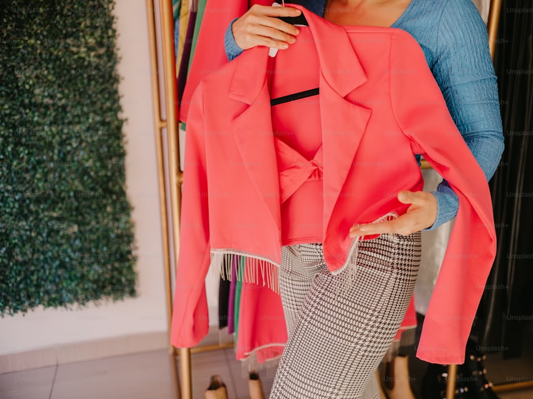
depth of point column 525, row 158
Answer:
132 cm.
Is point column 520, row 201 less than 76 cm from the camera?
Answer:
No.
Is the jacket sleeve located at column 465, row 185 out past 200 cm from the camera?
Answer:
No.
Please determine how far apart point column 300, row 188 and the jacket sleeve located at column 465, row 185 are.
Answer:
29 cm.
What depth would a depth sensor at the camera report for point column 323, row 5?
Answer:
113 cm.
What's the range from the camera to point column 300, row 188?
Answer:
99 cm.
